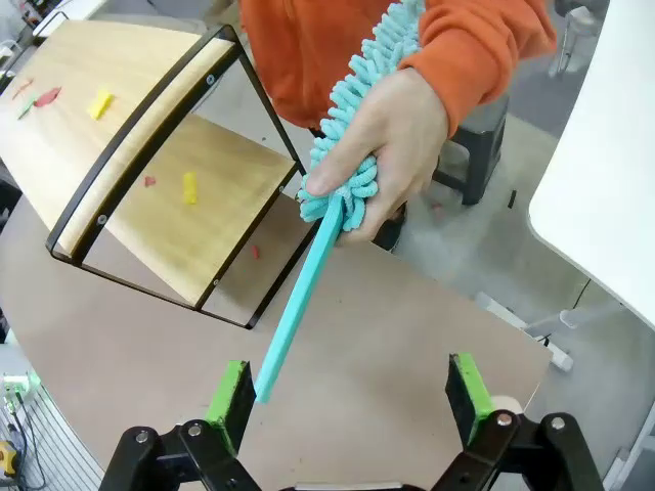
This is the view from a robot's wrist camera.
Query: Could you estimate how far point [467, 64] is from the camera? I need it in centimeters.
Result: ~22.8cm
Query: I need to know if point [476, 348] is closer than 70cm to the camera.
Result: Yep
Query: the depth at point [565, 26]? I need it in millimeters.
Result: ~1335mm
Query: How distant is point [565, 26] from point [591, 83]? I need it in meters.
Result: ~1.335m
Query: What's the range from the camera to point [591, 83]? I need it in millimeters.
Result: ~546mm
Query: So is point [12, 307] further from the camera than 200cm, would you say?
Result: Nope
